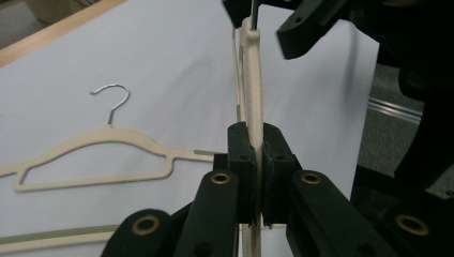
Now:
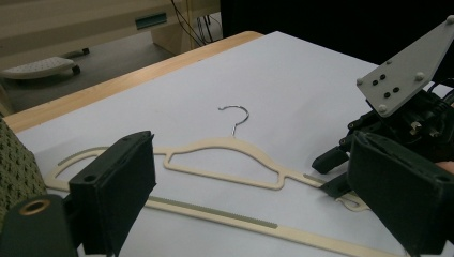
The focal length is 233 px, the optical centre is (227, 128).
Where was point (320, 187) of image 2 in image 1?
[212, 161]
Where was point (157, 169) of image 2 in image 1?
[5, 197]
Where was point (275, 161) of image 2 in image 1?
[162, 142]
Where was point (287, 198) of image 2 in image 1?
[177, 184]
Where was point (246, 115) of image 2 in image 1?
[127, 93]
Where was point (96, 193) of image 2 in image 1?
on the gripper
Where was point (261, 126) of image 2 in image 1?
[145, 104]
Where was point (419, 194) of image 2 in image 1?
on the gripper
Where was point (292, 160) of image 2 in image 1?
[182, 135]
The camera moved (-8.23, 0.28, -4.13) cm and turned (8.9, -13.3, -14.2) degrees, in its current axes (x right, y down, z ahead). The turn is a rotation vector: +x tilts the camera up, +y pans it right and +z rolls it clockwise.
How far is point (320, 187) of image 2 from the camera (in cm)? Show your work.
Match in image 1: (212, 161)
Lens distortion: small
Without the rotation = (212, 161) rotated by (-8.9, 13.3, 14.2) degrees = (254, 201)
Parallax in x = 254 − 320 = -66 px
Pixels from centre = 254 − 227 = 27 px
Depth = (focal length × move right − pixels from centre × move ahead) ÷ parallax = (233 × (-8.23) − 27 × (-4.13)) ÷ (-66) = (-1917.59 − (-111.51)) ÷ (-66) = -1806.08 ÷ (-66) = 27.4 cm
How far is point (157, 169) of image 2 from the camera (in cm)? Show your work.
Match in image 1: (5, 197)
Lens distortion: small
Without the rotation = (5, 197) rotated by (-8.9, 13.3, 14.2) degrees = (73, 178)
Parallax in x = 73 − 157 = -84 px
Pixels from centre = 73 − 227 = -154 px
Depth = (focal length × move right − pixels from centre × move ahead) ÷ parallax = (233 × (-8.23) − (-154) × (-4.13)) ÷ (-84) = (-1917.59 − 636.02) ÷ (-84) = -2553.61 ÷ (-84) = 30.4 cm
